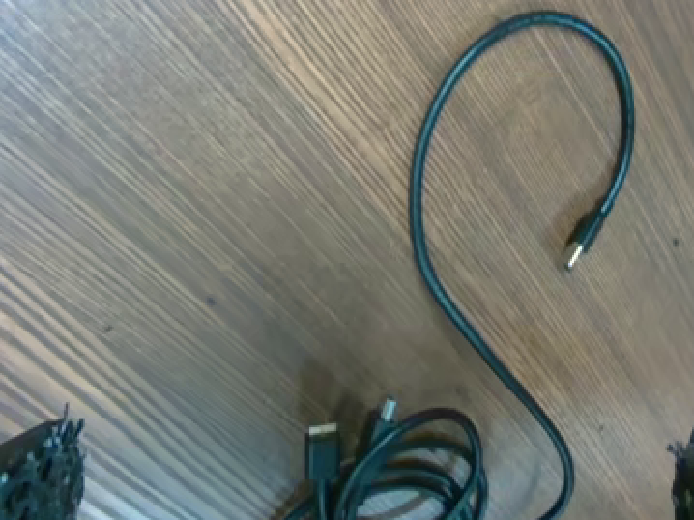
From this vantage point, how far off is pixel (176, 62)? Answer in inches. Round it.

9

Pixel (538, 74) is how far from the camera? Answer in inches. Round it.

11

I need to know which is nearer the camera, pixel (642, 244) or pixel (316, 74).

pixel (316, 74)

